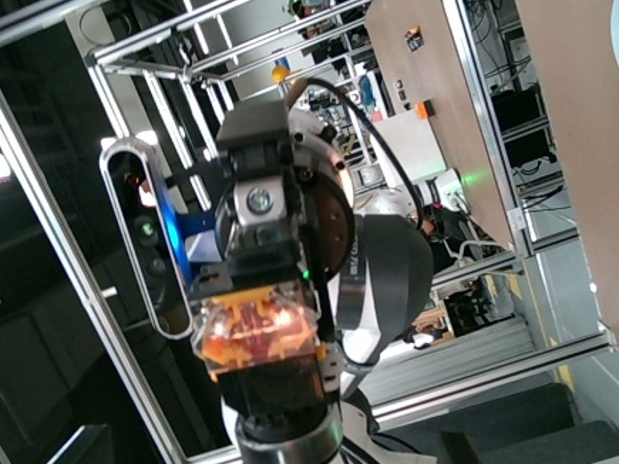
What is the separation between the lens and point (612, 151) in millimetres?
983

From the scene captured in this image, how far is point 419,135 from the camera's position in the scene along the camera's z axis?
2.697 m

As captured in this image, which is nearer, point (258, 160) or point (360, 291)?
point (258, 160)

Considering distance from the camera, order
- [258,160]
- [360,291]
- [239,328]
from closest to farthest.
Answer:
[239,328] < [258,160] < [360,291]

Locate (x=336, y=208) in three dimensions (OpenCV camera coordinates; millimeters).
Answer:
(14, -12, 287)

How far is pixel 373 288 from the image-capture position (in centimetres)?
44.0

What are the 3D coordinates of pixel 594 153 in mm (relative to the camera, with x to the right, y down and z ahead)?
(554, -154, 1063)

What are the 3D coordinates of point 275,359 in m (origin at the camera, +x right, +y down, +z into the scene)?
(-0.011, 0.041, 0.176)

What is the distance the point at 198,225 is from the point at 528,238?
1866 mm

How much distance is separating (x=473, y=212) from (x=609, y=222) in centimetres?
138.1

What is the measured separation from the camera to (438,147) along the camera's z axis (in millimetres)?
2668

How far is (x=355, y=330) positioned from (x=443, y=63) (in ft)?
5.959

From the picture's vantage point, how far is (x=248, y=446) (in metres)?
0.189

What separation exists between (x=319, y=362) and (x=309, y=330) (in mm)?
13

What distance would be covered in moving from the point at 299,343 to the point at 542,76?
3.870ft

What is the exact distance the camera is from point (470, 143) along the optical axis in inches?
82.31

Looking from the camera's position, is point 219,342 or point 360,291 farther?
point 360,291

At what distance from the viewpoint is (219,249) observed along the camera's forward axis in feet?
0.773

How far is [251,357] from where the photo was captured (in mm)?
176

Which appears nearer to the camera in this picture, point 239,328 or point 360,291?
point 239,328

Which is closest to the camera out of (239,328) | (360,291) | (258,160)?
(239,328)

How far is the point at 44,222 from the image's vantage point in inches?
51.19

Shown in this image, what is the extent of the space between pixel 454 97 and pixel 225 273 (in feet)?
6.704
